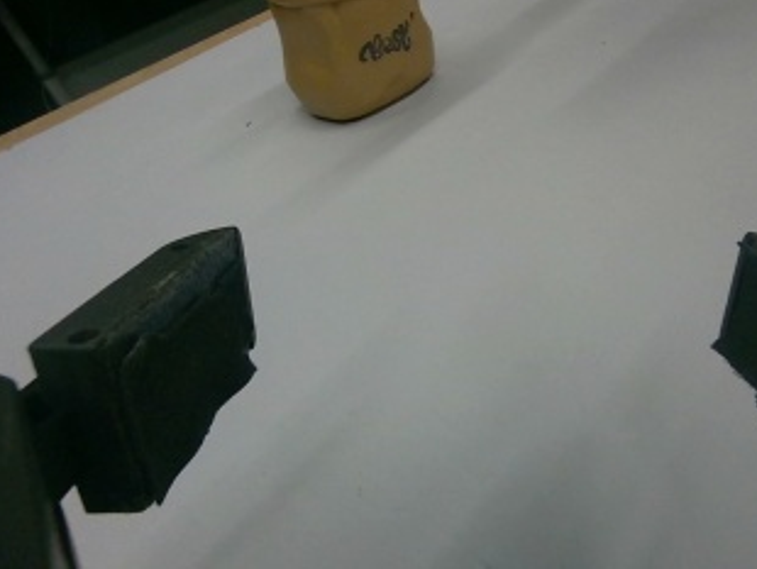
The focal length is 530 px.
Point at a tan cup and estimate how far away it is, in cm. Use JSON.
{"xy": [352, 45], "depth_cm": 26.0}
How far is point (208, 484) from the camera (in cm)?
14.8
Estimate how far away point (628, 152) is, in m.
0.226
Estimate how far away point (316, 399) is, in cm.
16.2
